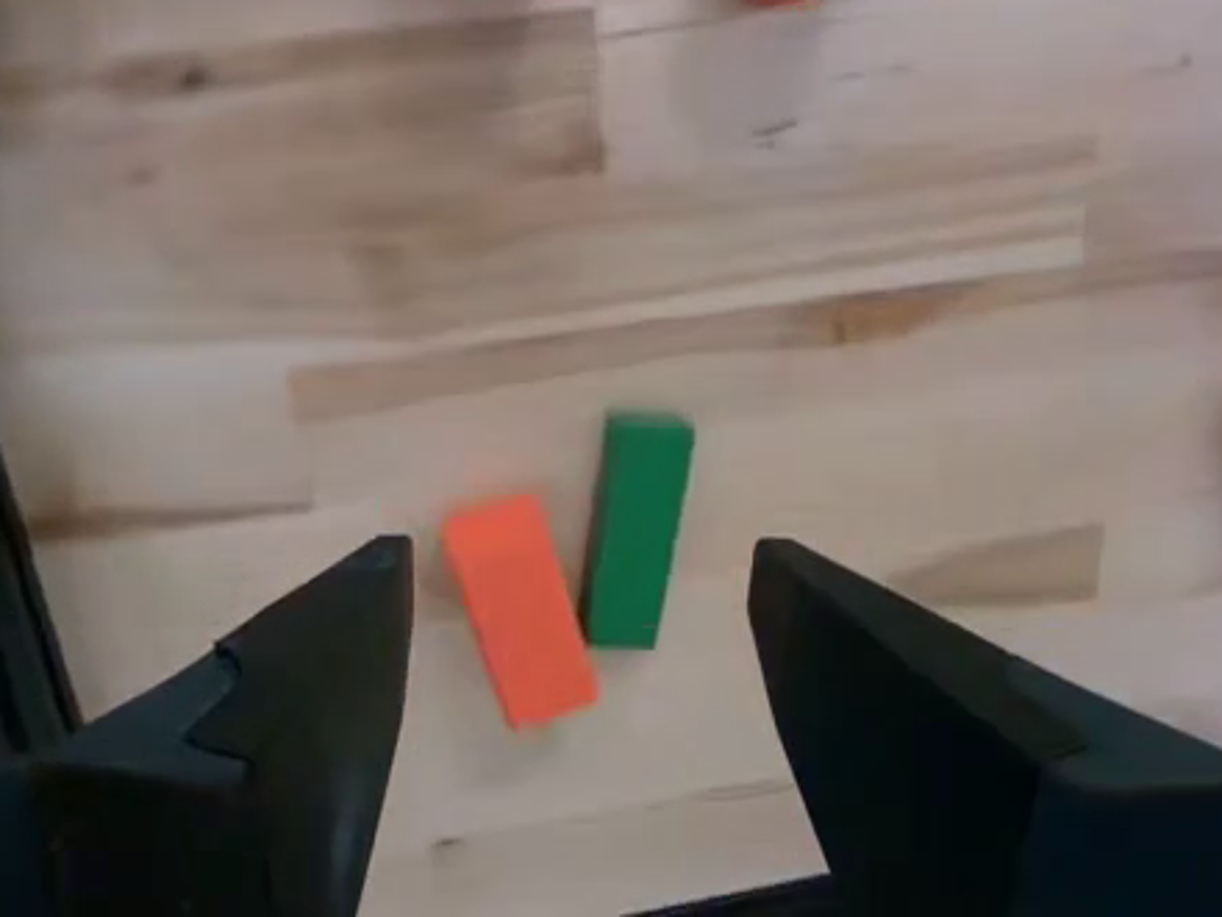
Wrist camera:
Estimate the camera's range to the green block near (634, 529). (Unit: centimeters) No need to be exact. It's roughly 28 centimeters from the lens.
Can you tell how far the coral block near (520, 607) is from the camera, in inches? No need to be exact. Looks like 10 inches.
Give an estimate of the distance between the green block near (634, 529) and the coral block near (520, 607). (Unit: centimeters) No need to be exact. About 4 centimeters.
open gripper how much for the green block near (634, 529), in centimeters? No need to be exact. I'd say 3 centimeters.
